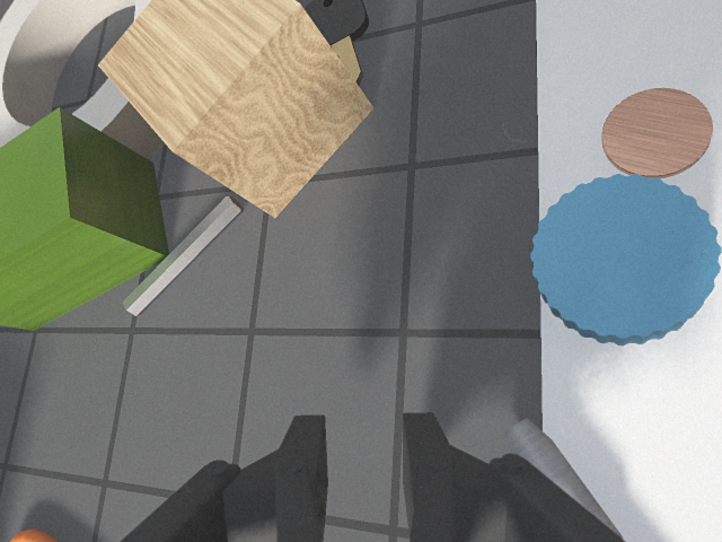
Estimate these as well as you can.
Depth estimate for pixel <384, 386>, please. Answer: about 6.1 inches
Depth estimate for the block at <239, 92>, please. Answer: about 5.6 inches
Depth estimate for the key at <341, 28>, please. Answer: about 7.5 inches
Depth estimate for pixel <116, 242>, please. Answer: about 7.1 inches
Depth estimate for the cap at <625, 259>, please. Answer: about 5.0 inches
Depth estimate for pixel <339, 466>, please. Answer: about 6.0 inches
Does the gap between the lens and the coin at <657, 132> exceed 10 inches? Write 1 for yes and 0 for no. Answer: 0
Based on this photo, what's the distance between the block at <239, 92> and the coin at <657, 132>? Answer: about 4.4 inches
